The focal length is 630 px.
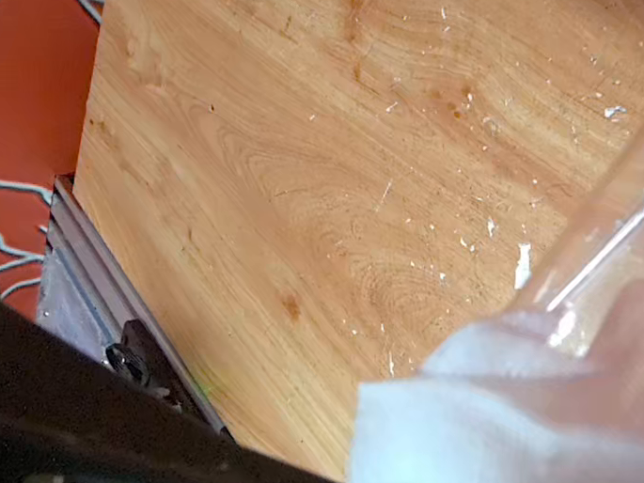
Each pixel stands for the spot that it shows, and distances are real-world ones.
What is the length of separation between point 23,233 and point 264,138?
429 mm

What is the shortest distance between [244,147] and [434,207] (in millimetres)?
175

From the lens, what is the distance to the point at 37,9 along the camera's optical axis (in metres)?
0.643

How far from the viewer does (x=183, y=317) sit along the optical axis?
0.520m

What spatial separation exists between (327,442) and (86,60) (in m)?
0.471

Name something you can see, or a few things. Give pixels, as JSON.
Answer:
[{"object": "crumpled white tissue", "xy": [424, 452]}]

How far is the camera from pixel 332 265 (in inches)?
14.73

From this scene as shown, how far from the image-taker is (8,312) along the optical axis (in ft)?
0.378

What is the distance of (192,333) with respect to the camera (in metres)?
0.511

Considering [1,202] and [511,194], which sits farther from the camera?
[1,202]

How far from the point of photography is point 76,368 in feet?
0.373

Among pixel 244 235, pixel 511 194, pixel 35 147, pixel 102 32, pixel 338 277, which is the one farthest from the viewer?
pixel 35 147

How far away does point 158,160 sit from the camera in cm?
54.3

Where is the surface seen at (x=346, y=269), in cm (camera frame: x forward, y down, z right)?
(36.5, 1.4, 1.7)

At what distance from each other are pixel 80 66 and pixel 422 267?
0.497 meters

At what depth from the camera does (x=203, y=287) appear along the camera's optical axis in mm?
495

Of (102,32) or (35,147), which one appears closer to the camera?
(102,32)

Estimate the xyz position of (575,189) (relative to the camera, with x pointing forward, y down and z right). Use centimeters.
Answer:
(24.5, -2.0, 10.6)
